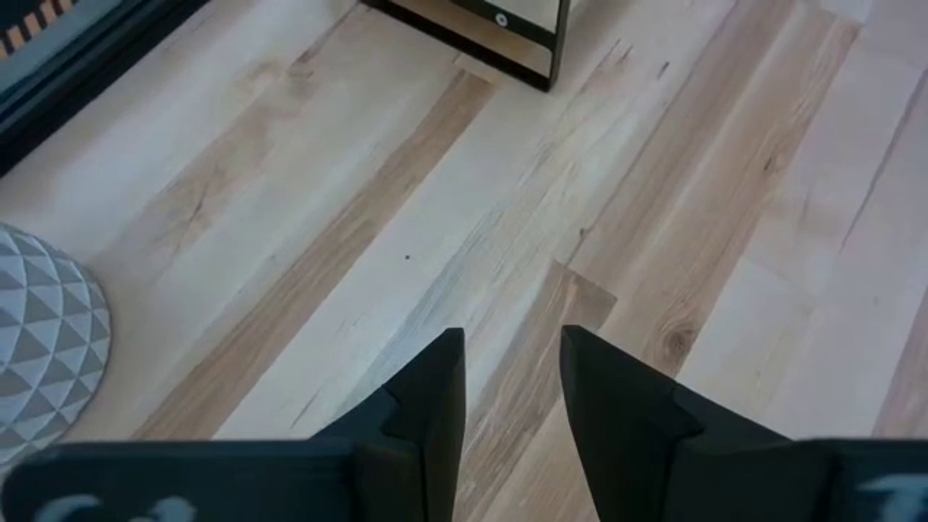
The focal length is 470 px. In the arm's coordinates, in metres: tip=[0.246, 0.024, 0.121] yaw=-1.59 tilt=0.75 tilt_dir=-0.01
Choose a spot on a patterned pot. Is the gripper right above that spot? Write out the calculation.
Patterned pot: at (52, 303)
Where the gripper would land: (492, 410)
Offset right in the picture ≈ -0.207 m
Offset up in the picture ≈ 0.044 m
Picture right, in the arm's axes = (cos(yaw), sin(yaw)) = (cos(-1.59), sin(-1.59)) = (-0.019, -1.000)
Picture up, in the arm's axes = (-sin(yaw), cos(yaw)) = (1.000, -0.019)
Move = offset right × picture right + offset up × picture up = -0.207 × (-0.019, -1.000) + 0.044 × (1.000, -0.019) = (0.048, 0.206) m
Target = tip + move = (0.246, 0.024) + (0.048, 0.206) = (0.294, 0.230) m
Distance to move = √(0.048² + 0.206²) = 0.212 m
Lined up (within 0.02 m)? 0.212 ≥ 0.02, so no
